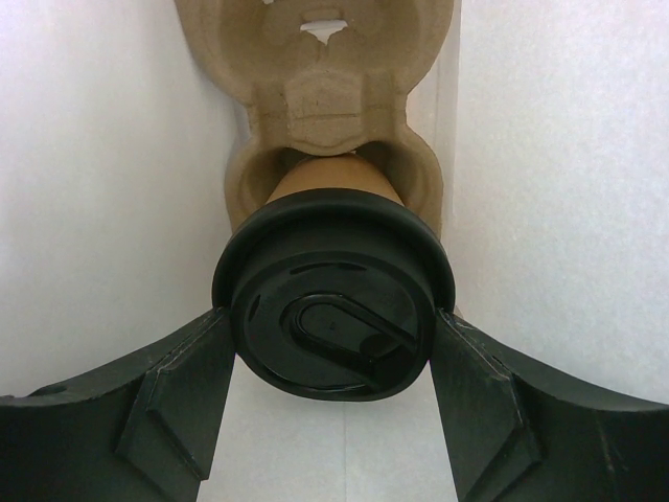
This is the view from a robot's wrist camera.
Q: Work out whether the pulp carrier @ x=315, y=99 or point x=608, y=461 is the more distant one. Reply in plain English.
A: Checking the pulp carrier @ x=315, y=99 against point x=608, y=461, the farther from the camera turns out to be the pulp carrier @ x=315, y=99.
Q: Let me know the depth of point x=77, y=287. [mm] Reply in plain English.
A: The distance from the camera to point x=77, y=287 is 192 mm.
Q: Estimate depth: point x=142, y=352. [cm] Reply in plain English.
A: In camera coordinates, point x=142, y=352 has a depth of 10.0 cm.
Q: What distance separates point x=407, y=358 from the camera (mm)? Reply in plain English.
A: The range from the camera to point x=407, y=358 is 135 mm.
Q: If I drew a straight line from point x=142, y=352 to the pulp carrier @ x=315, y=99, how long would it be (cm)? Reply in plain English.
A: From point x=142, y=352 to the pulp carrier @ x=315, y=99 it is 13.4 cm.
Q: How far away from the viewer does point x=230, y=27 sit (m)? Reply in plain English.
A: Relative to the camera, point x=230, y=27 sits at a depth of 0.184 m.
